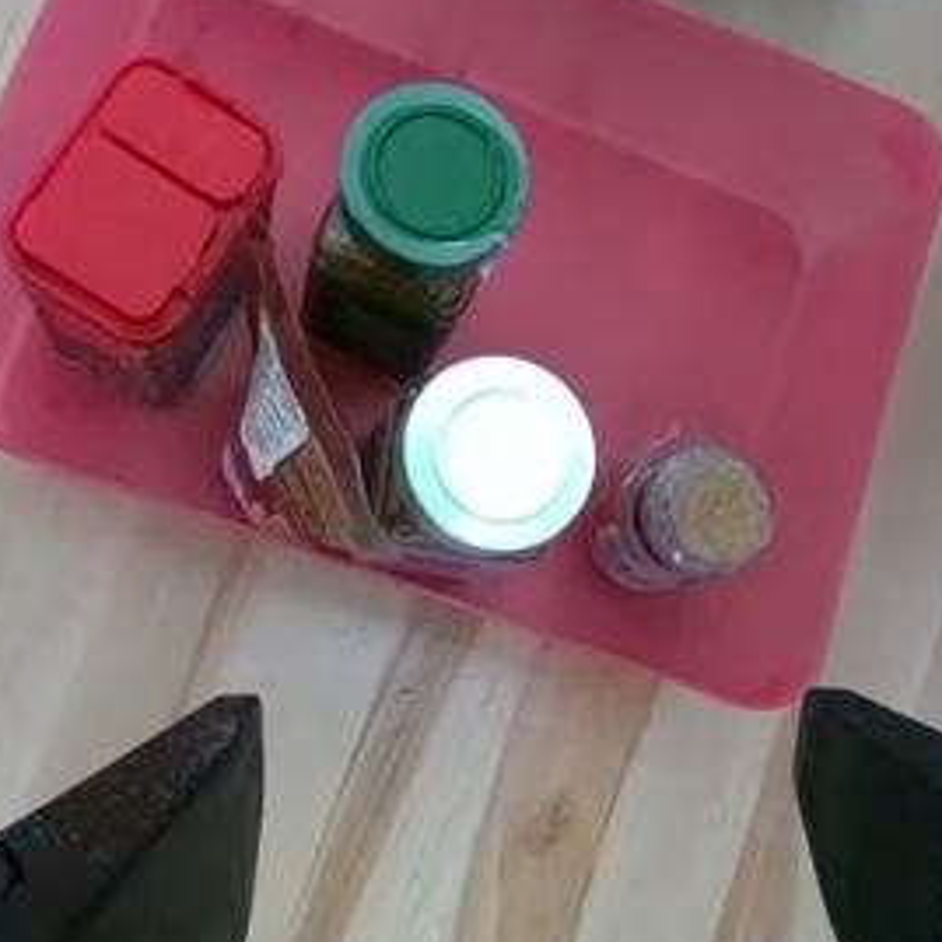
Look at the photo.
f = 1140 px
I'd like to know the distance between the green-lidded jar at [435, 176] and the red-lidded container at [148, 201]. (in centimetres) 7.0 centimetres
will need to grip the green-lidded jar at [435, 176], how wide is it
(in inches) 1.5 inches
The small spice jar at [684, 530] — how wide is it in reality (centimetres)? 3.7 centimetres
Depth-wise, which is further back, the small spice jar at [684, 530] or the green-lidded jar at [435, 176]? the small spice jar
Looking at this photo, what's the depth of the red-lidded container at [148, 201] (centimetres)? 27.2 centimetres
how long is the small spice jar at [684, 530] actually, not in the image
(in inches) 2.1 inches
